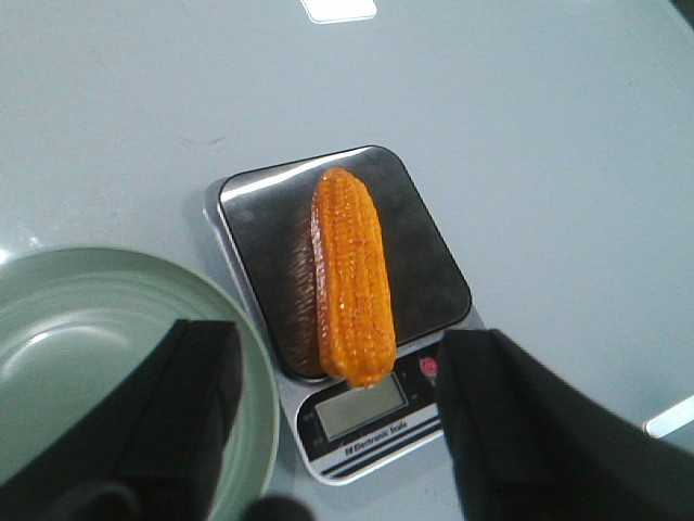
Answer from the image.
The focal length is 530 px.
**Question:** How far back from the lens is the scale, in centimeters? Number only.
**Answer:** 30.4

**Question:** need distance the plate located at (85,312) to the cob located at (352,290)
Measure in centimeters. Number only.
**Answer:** 15.5

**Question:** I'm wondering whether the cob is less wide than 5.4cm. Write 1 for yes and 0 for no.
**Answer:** 1

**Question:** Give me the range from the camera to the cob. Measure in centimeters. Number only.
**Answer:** 28.8

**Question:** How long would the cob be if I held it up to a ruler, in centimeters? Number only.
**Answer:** 13.1

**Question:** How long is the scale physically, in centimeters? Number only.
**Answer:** 19.3

